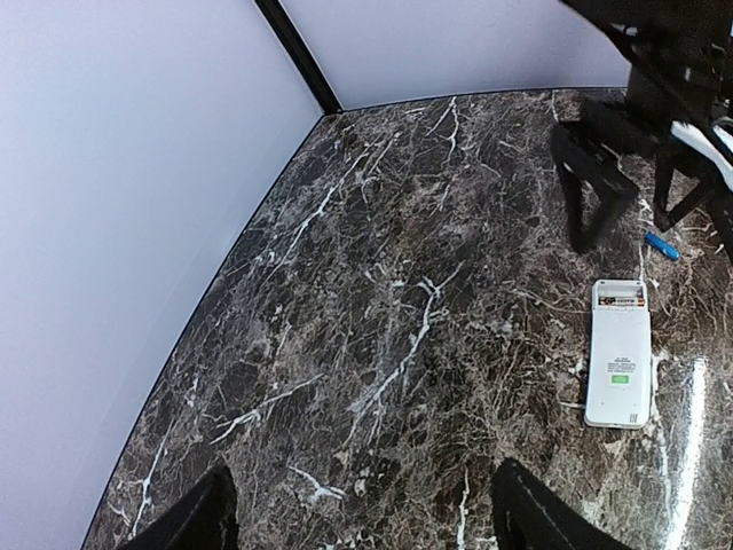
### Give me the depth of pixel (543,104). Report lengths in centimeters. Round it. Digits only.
52

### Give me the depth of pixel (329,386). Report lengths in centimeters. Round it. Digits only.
41

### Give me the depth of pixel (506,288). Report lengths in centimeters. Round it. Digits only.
38

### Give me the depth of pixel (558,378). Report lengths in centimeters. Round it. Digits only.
30

